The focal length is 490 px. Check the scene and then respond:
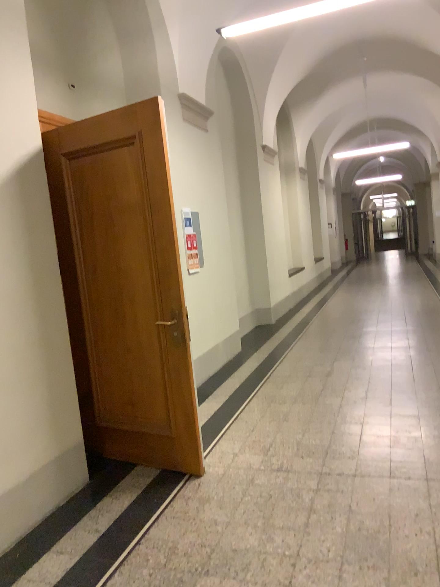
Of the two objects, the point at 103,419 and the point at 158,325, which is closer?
the point at 158,325

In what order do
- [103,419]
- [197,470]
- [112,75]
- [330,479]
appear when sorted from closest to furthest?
[330,479]
[197,470]
[103,419]
[112,75]

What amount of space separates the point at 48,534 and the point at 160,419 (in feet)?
3.11

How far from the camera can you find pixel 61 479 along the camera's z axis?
9.70 ft

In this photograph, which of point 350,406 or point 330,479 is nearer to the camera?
point 330,479

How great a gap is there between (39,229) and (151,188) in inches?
28.3

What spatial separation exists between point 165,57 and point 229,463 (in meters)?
3.80

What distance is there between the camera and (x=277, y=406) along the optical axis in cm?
414

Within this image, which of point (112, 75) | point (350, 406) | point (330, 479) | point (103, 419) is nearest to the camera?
point (330, 479)

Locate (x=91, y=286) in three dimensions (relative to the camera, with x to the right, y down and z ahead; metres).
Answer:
(-0.90, 0.00, 3.44)

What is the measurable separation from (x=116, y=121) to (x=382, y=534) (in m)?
2.75

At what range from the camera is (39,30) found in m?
3.59

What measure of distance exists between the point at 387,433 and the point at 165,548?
1777mm

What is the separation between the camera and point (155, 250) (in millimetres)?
3043

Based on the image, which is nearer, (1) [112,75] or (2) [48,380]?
(2) [48,380]

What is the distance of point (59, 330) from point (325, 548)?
75.7 inches

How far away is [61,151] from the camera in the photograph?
3.38 meters

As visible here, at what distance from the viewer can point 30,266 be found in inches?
111

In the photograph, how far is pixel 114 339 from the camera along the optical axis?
338 cm

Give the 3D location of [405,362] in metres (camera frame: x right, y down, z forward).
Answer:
(1.90, 0.77, 4.96)

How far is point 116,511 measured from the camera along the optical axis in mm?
2746

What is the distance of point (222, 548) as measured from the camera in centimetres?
233

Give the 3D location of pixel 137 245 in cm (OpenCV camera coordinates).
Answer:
(-53, -27, 314)
